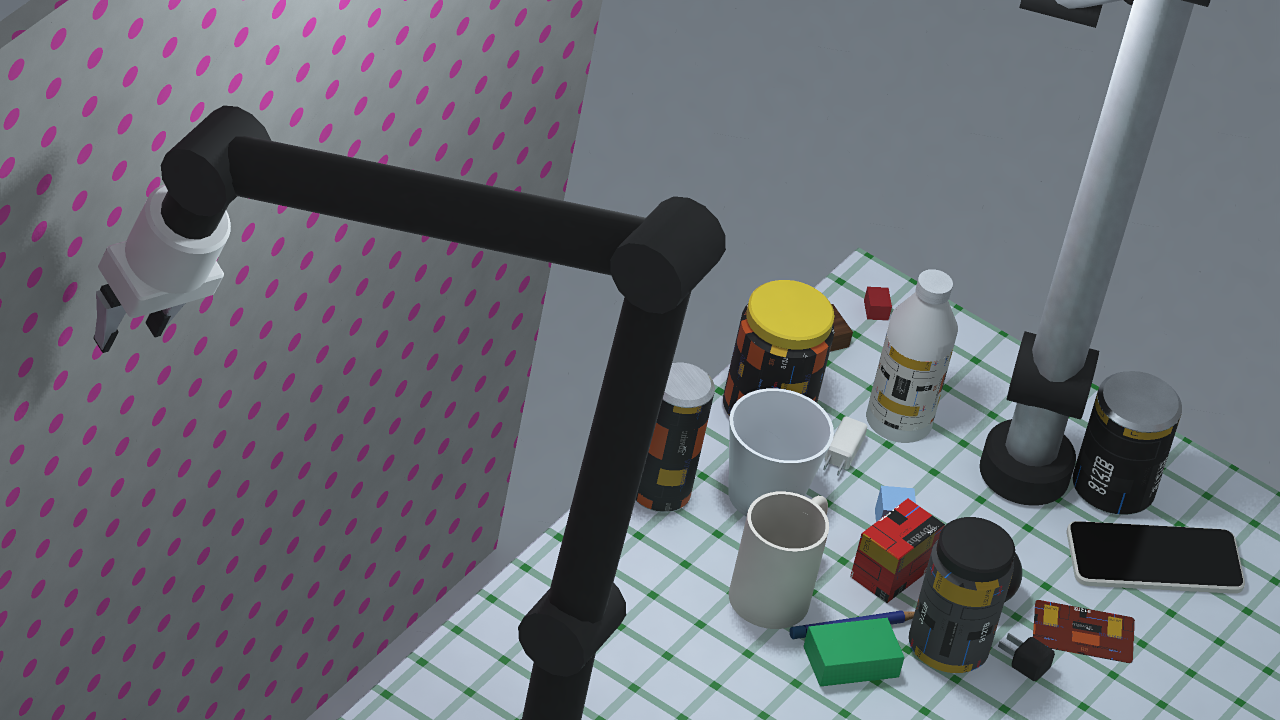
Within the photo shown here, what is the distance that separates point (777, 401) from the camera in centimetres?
438.2

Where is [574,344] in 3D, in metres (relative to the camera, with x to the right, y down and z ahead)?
(-0.069, -0.016, 5.428)

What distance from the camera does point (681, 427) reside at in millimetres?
4296

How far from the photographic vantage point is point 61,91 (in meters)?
3.891

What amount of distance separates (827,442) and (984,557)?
0.672 feet

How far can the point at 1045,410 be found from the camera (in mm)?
4386

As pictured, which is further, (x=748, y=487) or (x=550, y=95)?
(x=550, y=95)

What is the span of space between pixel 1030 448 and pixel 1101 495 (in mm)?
78

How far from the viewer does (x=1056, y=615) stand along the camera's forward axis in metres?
4.354

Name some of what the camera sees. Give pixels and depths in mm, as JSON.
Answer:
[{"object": "jar", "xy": [781, 342], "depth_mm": 4378}, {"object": "can", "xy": [677, 439], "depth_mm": 4306}]

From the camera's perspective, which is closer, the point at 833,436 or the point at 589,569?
the point at 589,569

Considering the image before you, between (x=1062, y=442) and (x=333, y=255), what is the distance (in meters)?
0.654

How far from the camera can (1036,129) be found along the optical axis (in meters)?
5.799

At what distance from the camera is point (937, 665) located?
14.030 ft

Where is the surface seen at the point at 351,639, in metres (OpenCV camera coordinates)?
(-0.279, 0.271, 4.982)

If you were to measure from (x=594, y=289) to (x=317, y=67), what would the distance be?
1.269 meters

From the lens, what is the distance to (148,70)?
399.6 centimetres

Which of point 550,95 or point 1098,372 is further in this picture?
point 1098,372
